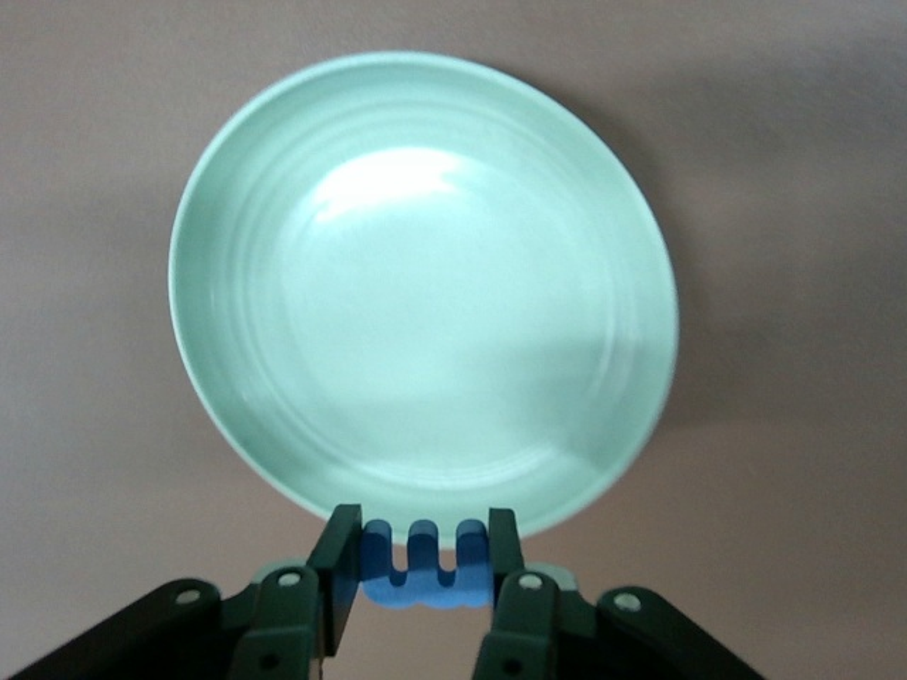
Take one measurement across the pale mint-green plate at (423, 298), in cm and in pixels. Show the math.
True size: about 19.5 cm
Edge pixels: (177, 225), (672, 369)
Size in the image = sqrt((672 - 177)^2 + (369 - 225)^2) = 516 px
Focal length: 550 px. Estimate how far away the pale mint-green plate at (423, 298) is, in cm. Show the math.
Depth = focal length * true size / size in the image = 550 * 19.5 / 516 = 20.8 cm
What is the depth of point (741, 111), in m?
0.188
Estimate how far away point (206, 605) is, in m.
0.106
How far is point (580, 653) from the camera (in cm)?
10.6
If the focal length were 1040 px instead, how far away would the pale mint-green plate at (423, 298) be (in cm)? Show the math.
Depth = focal length * true size / size in the image = 1040 * 19.5 / 516 = 39.3 cm
